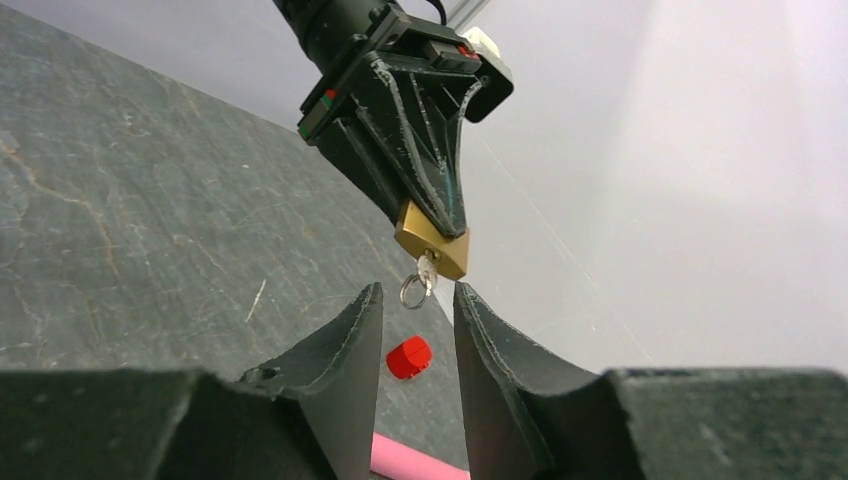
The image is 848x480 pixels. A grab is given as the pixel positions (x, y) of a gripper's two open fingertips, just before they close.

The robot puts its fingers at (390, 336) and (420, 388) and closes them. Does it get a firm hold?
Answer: Yes

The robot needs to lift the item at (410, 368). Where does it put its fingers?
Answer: [[392, 342], [418, 382]]

